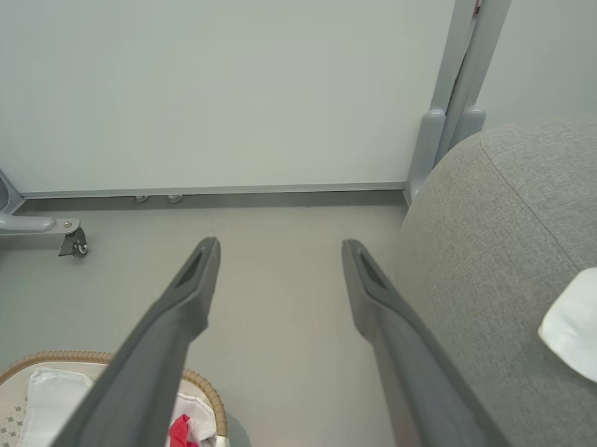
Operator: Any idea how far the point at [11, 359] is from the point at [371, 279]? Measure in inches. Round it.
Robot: 27 in.
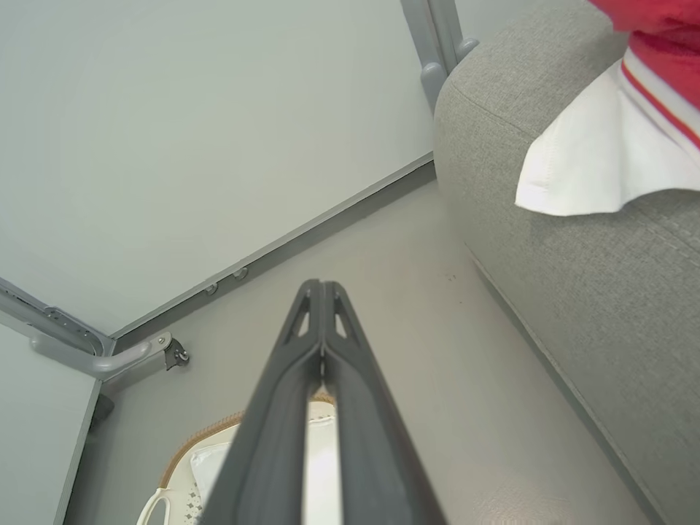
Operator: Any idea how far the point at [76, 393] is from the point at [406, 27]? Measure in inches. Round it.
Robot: 37 in.
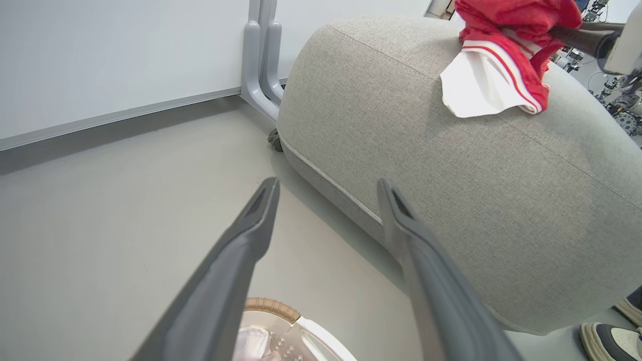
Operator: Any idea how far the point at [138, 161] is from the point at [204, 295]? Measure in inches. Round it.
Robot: 21 in.
